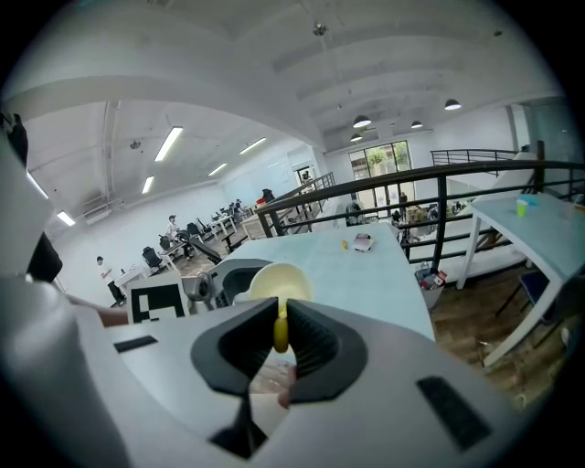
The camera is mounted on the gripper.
Q1. What's the depth to the spot at (x=292, y=271)?
A: 63 millimeters B: 108 millimeters C: 185 millimeters
A1. C

Q2. Judging from the image, how far is the cup seen at (x=273, y=283) from the spot at (x=259, y=276)?
A: 12 millimeters B: 23 millimeters
A2. B

Q3. how far between the spot at (x=361, y=164) and the spot at (x=326, y=290)
A: 3597 millimeters B: 6657 millimeters C: 1943 millimeters D: 1050 millimeters
A3. B

Q4. Is it the case that the cup seen at (x=273, y=283) is closer to the camera than the spot at (x=268, y=228)?
A: No B: Yes
A4. B

